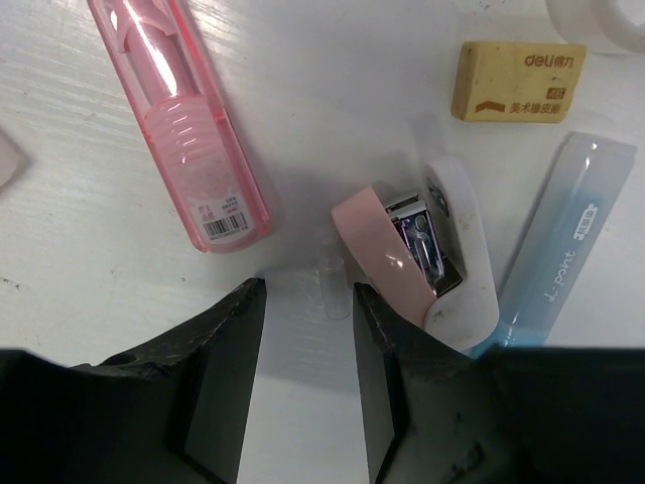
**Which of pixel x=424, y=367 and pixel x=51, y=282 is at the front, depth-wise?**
Pixel x=424, y=367

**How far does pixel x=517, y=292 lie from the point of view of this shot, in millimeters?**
Approx. 149 mm

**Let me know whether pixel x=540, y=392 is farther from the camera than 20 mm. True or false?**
True

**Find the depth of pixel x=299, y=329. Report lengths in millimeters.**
Approx. 161 mm

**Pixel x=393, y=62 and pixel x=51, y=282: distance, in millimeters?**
Approx. 140 mm

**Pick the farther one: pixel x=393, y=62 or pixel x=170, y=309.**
Pixel x=170, y=309

